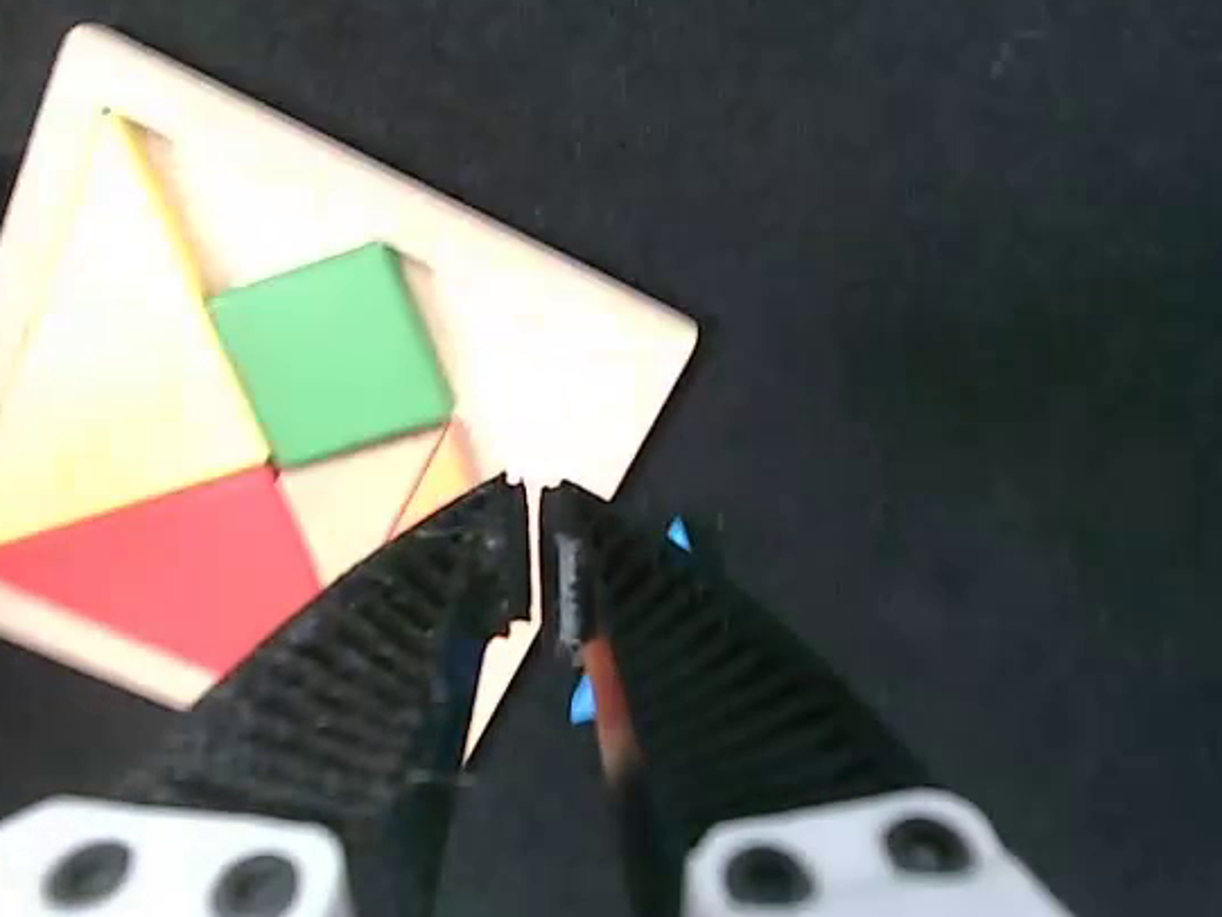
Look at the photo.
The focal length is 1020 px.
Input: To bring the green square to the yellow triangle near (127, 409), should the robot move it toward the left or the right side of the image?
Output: left
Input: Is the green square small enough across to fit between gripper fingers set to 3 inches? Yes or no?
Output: Yes.
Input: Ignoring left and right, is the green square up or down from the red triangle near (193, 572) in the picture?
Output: up
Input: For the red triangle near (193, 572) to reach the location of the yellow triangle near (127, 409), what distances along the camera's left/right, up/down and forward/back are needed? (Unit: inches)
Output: 0.3 left, 1.3 up, 0.5 back
